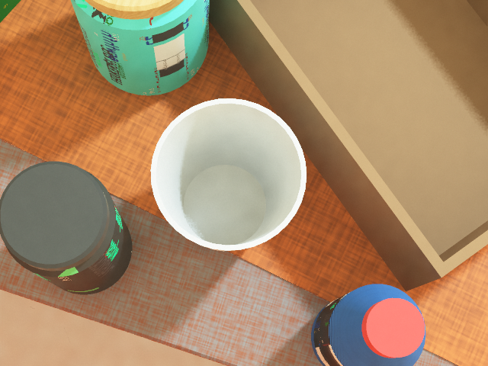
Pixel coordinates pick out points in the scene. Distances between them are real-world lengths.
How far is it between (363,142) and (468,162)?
74 millimetres

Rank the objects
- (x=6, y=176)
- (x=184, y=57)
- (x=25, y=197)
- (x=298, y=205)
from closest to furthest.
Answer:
(x=25, y=197) < (x=298, y=205) < (x=184, y=57) < (x=6, y=176)

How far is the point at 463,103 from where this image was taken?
0.611m

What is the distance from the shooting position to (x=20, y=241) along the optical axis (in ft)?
1.456

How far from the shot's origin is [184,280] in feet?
1.906

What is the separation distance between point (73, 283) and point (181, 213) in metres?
0.096

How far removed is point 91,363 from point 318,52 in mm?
705

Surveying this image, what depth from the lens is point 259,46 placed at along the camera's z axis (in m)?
0.544

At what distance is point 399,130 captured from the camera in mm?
605

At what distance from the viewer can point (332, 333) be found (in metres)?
0.481

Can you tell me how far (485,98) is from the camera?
0.613 meters

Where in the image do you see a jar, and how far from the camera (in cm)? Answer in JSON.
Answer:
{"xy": [65, 227], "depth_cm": 44.6}

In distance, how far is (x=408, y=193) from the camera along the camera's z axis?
59.6 cm

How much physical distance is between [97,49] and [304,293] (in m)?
0.210

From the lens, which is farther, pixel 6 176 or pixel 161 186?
pixel 6 176

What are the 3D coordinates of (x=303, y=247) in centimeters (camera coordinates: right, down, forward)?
(4.0, 4.4, 58.7)

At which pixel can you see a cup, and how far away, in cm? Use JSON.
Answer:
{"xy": [228, 174], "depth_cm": 59.2}

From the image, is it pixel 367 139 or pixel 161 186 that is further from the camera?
pixel 367 139

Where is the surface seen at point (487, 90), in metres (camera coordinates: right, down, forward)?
(0.173, -0.066, 0.614)
